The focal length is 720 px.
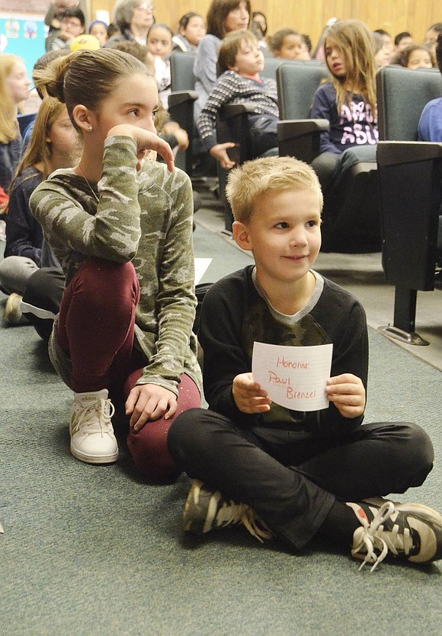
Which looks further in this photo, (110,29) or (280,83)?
(110,29)

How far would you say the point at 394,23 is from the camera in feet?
22.3

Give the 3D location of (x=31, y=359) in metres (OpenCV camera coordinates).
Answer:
(-0.47, 0.10, 1.79)

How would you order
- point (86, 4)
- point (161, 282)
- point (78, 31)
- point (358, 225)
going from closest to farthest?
1. point (161, 282)
2. point (358, 225)
3. point (78, 31)
4. point (86, 4)

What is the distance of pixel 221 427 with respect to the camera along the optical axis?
1011 mm

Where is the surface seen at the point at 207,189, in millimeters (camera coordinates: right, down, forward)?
(-98, -946, 5305)

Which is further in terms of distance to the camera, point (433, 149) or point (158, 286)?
point (433, 149)

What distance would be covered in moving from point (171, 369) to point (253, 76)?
105 inches

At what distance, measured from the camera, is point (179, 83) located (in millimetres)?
4078

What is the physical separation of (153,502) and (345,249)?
205 centimetres

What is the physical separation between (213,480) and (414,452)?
28cm

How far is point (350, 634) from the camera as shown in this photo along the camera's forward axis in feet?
2.65

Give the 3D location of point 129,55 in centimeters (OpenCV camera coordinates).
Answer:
(-15, -45, 123)

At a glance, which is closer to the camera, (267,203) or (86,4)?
(267,203)

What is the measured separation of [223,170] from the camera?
11.7 feet

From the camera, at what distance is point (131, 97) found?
1186mm

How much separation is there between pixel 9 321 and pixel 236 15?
106 inches

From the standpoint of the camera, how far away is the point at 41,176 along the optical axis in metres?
1.93

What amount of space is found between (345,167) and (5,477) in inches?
70.7

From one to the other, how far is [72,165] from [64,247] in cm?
57

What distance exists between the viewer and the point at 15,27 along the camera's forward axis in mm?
5891

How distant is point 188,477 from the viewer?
1.21m

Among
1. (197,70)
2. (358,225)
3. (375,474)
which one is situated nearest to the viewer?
(375,474)
